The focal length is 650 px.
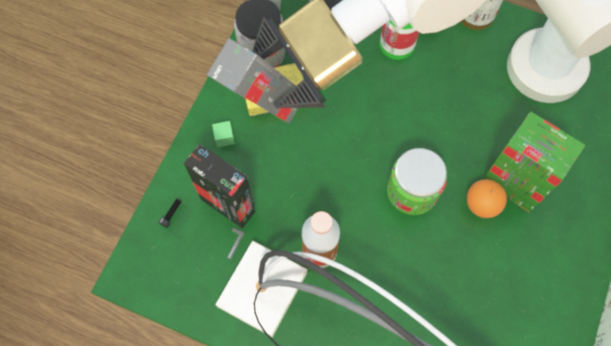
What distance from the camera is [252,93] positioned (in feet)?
2.421

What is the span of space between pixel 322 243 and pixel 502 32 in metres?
0.577

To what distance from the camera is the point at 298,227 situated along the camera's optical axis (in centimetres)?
109.7

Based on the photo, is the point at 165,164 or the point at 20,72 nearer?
the point at 165,164

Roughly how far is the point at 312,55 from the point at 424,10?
13.6 cm

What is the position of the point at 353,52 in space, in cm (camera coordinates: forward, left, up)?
(75.4, -5.5, 13.8)

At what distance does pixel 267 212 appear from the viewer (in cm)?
110.7

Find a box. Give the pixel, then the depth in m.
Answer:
(252, 78), 0.715 m

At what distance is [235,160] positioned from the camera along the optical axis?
114.1cm

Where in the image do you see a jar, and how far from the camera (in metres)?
(417, 181), 1.024 metres

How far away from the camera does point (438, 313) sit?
1.044 m

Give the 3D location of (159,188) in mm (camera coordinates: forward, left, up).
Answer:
(1123, 250, -27)

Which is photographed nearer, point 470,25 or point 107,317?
point 470,25

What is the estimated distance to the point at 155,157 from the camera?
6.898 feet

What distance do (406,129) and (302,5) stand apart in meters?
0.320

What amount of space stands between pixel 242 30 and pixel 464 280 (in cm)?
54.9

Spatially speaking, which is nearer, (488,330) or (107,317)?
(488,330)

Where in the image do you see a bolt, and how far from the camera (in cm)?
(170, 213), 109.2 cm

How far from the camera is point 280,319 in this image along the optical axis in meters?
1.018

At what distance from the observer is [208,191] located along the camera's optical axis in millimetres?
1014
